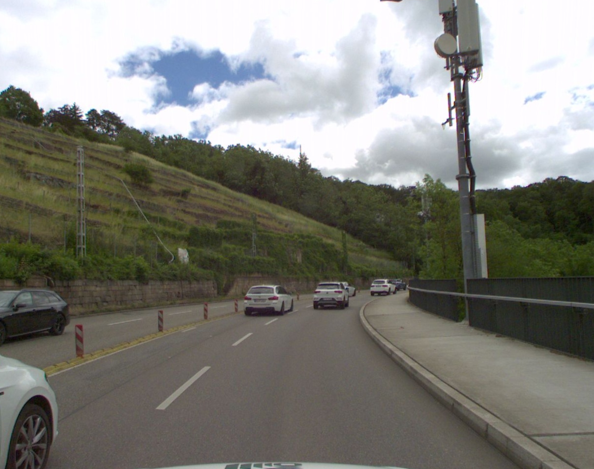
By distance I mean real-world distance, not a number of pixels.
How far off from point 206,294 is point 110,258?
12.0m

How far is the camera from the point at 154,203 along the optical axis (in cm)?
4884

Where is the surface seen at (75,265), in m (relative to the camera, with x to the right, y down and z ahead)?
(-10.42, 1.41, 21.54)

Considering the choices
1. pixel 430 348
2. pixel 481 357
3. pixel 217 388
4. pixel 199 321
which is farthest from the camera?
pixel 199 321

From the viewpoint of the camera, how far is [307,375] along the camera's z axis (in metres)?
7.93

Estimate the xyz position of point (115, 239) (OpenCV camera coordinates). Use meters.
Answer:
(-11.11, 0.30, 28.32)

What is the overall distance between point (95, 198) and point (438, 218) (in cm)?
3076

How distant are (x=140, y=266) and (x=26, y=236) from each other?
698cm

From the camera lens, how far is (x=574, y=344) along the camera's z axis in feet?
26.6

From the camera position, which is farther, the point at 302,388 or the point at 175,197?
the point at 175,197

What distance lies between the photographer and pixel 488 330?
1192cm

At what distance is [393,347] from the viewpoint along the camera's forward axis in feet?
32.7

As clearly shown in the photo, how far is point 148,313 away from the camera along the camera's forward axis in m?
23.9

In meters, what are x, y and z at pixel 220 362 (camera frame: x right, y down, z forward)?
(-1.55, 2.50, 9.22)

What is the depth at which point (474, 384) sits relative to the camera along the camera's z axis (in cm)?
635

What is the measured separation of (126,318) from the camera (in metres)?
20.6

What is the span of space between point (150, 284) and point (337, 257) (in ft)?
157

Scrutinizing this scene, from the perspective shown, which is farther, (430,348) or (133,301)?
(133,301)

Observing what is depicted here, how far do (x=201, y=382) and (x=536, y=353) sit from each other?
5.80 m

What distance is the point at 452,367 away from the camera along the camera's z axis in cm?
761

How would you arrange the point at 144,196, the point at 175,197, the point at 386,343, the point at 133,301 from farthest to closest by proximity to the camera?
the point at 175,197 → the point at 144,196 → the point at 133,301 → the point at 386,343

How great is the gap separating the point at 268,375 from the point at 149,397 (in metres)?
2.19

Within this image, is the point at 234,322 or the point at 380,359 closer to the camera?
the point at 380,359
